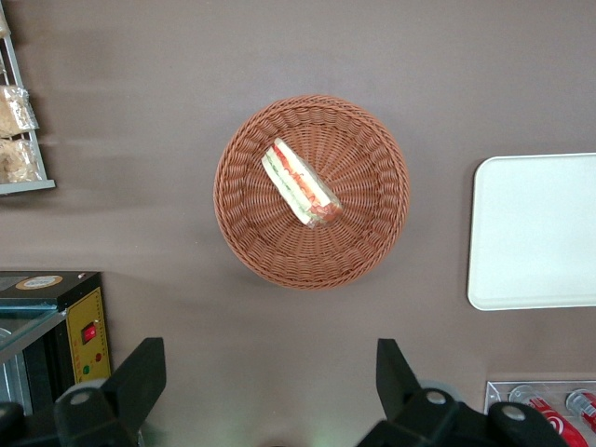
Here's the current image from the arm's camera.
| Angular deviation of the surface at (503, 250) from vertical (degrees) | 90 |
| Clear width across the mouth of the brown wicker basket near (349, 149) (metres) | 0.28 |
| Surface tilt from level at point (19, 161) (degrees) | 15 |
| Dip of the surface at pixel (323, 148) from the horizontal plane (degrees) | 2 |
